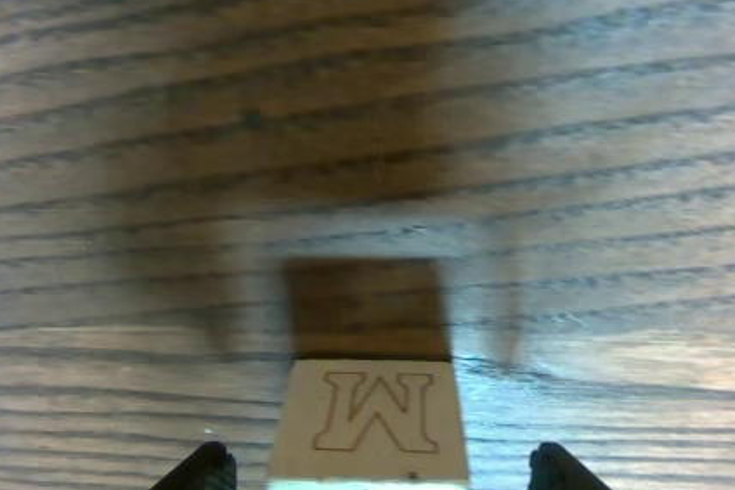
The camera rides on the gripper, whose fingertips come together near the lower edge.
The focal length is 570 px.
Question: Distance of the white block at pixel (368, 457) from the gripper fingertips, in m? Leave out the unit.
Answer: 0.012

